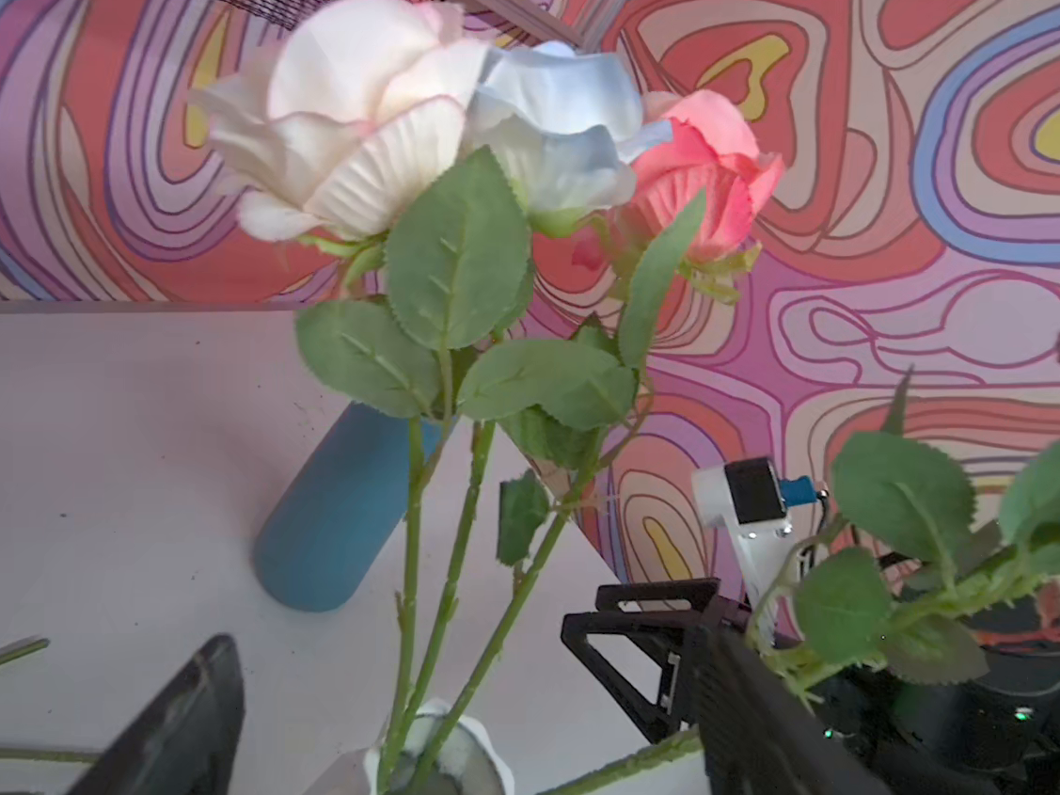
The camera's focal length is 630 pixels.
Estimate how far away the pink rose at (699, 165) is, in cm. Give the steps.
Real span ≈ 4.8 cm
Endpoints: (668, 225), (731, 104)
Apparent span = sqrt((731 - 668)^2 + (225 - 104)^2) = 136 px
Distance from the camera = focal length * real span / apparent span = 630 * 4.8 / 136 = 22.2 cm
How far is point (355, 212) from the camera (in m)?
0.164
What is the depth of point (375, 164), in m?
0.158
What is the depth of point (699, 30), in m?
0.789
